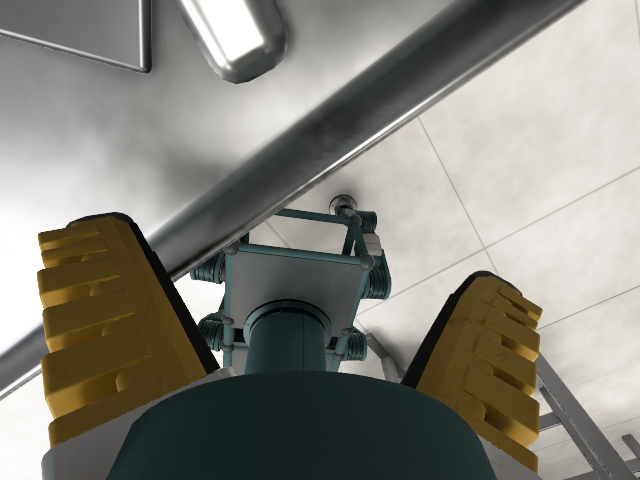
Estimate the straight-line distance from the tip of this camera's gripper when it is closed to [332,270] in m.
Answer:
0.513

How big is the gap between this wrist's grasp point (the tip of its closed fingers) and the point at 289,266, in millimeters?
504

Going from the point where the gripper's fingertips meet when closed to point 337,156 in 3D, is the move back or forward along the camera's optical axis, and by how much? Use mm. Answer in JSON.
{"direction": "back", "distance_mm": 27}

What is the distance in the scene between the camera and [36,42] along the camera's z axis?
0.111 meters

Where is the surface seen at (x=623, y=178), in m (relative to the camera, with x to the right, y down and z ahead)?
(1.053, -0.213, 1.097)

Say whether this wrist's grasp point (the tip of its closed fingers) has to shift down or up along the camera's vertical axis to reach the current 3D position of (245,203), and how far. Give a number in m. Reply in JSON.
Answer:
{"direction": "up", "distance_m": 0.026}

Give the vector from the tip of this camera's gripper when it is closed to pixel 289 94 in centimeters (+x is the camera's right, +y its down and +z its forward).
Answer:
(-0.7, -7.3, 1.1)

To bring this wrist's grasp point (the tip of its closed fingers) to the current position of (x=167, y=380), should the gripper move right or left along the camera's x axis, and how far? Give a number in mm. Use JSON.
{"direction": "left", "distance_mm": 22}

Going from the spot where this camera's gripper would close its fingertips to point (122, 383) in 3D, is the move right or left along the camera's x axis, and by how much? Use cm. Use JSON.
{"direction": "left", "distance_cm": 3.0}

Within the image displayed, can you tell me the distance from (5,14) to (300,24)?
3.91 inches

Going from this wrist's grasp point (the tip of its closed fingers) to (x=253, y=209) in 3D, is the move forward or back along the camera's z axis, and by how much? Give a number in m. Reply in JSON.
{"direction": "back", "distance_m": 0.017}

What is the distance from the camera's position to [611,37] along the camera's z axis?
87.2cm

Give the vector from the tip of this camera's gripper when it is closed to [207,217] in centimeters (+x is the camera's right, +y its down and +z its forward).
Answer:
(-4.2, -2.3, 1.6)

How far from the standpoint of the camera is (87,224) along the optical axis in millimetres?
90

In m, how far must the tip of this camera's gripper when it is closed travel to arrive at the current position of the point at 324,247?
1.075

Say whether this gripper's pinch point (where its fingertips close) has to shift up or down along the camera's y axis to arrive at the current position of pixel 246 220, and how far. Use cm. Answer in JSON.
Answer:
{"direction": "up", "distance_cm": 2.0}

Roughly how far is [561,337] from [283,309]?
5.074 feet

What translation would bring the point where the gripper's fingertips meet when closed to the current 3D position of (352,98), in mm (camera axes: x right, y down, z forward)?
(18, -70, 9)

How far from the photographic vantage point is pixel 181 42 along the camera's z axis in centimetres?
11.8

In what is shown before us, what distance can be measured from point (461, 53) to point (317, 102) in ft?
0.195
